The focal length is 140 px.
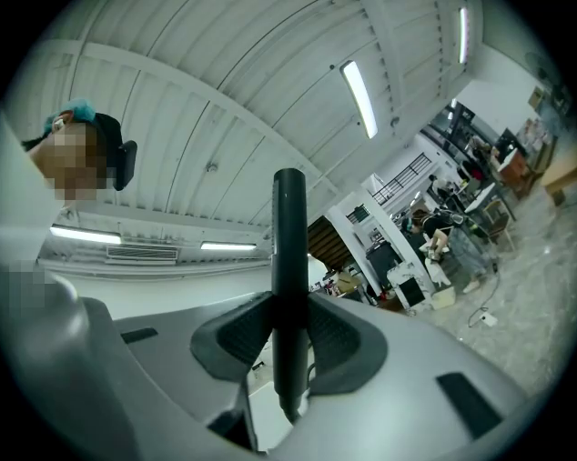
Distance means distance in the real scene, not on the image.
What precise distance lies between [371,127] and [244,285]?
13.877 feet

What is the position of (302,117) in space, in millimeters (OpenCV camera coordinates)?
(160, -1327, 1328)

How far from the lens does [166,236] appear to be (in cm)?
187.4

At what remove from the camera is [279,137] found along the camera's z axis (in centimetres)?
131.3

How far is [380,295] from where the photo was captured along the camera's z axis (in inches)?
86.25

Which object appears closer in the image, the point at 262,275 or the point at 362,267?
the point at 362,267

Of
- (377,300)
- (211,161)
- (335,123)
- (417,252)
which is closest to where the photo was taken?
(211,161)

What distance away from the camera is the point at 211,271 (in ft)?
9.253

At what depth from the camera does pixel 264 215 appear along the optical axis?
2.665 meters

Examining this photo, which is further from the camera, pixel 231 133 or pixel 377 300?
pixel 377 300

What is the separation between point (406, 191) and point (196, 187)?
28.910ft

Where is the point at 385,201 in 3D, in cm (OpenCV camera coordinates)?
(552.9, -165.4, 673.3)

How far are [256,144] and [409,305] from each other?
3062 millimetres

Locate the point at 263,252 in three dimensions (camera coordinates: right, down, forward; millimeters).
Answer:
(-776, 679, 4178)

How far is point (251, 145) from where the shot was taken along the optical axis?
1.414m

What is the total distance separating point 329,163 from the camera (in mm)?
2173

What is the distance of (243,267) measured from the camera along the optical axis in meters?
3.542

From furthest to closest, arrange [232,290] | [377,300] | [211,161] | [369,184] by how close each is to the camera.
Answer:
1. [369,184]
2. [232,290]
3. [377,300]
4. [211,161]

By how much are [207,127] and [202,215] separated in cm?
129.6

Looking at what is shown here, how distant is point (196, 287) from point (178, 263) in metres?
0.711

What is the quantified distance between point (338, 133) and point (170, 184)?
2338 millimetres

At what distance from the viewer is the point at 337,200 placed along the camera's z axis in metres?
2.912

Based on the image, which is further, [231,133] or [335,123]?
[335,123]
